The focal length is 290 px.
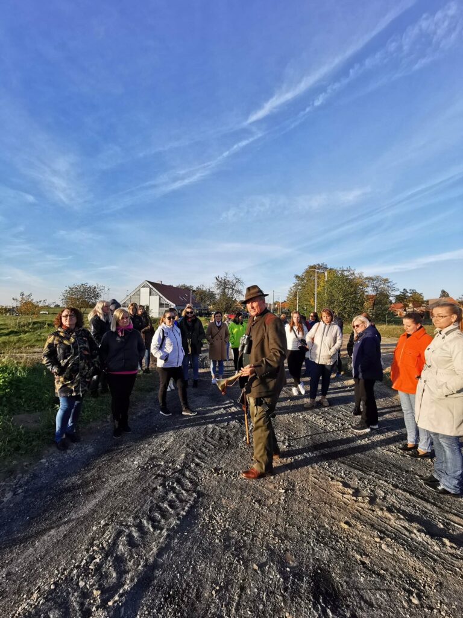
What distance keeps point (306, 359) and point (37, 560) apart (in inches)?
239

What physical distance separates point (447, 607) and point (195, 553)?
171cm

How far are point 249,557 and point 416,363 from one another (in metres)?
3.18

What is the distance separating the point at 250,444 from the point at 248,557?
1.92 metres

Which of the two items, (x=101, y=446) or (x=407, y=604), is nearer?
(x=407, y=604)

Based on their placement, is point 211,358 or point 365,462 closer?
point 365,462

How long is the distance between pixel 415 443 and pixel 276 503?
7.81 feet

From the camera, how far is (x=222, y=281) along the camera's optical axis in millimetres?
46031

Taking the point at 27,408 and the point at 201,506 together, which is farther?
the point at 27,408

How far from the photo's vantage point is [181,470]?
344 centimetres

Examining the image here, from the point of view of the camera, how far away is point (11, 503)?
2.89 m

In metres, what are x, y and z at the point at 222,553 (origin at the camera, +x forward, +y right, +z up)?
(2.27, -0.07, -1.91)

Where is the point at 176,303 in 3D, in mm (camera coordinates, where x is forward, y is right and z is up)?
(52000, -9920, 1030)

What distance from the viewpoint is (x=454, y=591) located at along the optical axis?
1956mm

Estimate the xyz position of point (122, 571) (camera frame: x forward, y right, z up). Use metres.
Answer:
(2.10, -0.79, -1.90)

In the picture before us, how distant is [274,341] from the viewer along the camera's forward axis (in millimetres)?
3258

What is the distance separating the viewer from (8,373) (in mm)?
6047

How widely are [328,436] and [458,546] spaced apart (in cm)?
211

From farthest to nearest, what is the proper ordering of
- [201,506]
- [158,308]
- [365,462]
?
[158,308] > [365,462] > [201,506]

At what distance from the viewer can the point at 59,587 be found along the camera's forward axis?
1.99m

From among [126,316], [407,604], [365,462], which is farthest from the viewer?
[126,316]

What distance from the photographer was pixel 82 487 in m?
3.15

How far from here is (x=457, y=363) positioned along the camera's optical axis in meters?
2.83
